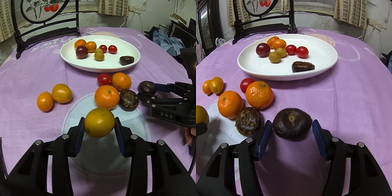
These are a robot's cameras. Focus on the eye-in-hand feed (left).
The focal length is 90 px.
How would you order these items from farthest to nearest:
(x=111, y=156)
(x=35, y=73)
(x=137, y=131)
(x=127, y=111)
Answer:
(x=35, y=73), (x=127, y=111), (x=137, y=131), (x=111, y=156)

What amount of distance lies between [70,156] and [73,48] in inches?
12.67

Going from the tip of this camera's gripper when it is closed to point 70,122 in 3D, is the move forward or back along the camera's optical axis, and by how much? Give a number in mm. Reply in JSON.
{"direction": "forward", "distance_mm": 24}

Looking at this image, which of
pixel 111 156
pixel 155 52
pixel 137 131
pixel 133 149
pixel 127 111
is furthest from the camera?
pixel 155 52

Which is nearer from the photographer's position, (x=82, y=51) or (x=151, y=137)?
(x=151, y=137)

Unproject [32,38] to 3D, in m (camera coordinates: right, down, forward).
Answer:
(-0.353, -0.309, 0.323)

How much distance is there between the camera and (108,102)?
151 millimetres

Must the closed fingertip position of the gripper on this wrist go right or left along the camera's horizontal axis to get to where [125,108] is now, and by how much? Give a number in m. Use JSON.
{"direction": "right", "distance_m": 0.050}

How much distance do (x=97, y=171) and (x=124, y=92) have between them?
0.147 meters

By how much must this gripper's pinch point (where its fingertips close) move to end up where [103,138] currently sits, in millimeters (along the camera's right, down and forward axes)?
(7, 35, 10)

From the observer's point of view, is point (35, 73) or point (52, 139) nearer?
point (52, 139)

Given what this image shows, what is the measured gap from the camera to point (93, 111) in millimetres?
111

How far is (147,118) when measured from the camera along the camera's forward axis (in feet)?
0.532

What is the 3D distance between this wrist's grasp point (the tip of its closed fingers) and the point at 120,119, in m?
0.050

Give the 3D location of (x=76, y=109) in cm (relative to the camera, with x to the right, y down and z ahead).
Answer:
(-4.0, 2.2, 17.0)

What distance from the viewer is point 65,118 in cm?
15.9

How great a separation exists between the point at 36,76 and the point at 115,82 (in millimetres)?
216

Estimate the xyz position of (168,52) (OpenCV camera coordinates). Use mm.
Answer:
(759, -494, 697)

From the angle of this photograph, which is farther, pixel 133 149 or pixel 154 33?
pixel 154 33

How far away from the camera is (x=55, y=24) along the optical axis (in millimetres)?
309

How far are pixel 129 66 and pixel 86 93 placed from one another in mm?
117

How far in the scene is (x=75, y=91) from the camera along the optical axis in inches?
7.63

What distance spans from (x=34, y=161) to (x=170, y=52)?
3.809 ft

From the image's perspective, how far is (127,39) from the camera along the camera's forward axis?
0.373 meters

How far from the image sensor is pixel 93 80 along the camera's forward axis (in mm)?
214

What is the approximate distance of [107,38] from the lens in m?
0.330

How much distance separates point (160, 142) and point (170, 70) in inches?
12.88
